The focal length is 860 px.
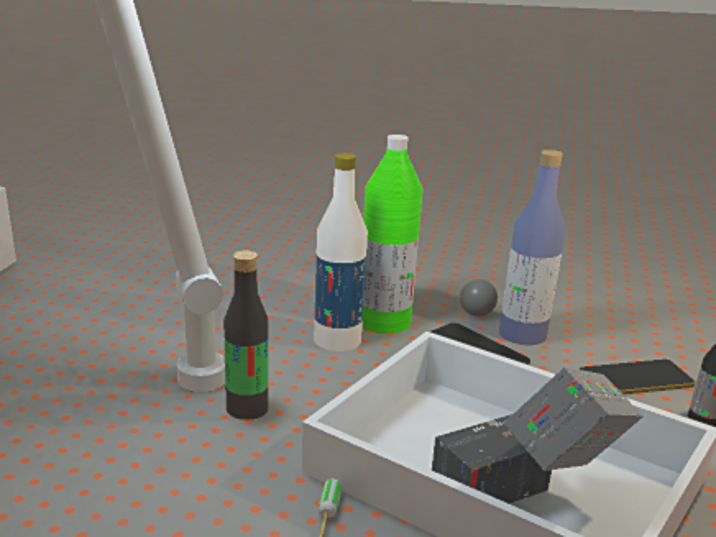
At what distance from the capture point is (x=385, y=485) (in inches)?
38.52

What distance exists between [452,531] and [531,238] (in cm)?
52.8

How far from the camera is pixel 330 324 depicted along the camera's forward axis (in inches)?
52.08

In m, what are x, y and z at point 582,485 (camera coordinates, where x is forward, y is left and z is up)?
(1.057, -0.273, -0.266)

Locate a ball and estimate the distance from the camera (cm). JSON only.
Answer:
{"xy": [478, 298], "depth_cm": 144.0}

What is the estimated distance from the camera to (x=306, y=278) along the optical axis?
1.588 meters

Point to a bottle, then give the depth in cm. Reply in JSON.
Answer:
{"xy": [340, 265], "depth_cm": 128.2}

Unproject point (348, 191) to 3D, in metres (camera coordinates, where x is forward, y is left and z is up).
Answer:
(1.262, 0.014, 0.111)

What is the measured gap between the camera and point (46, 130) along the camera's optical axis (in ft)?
8.072

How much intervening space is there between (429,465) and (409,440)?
2.21 inches

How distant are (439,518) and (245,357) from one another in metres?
0.331

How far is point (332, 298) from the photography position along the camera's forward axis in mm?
1305

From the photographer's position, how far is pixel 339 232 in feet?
4.154

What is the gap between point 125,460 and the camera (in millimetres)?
1049

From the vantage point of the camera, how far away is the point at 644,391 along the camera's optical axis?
4.173 ft

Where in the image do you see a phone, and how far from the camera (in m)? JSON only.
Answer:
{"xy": [644, 376], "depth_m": 1.300}
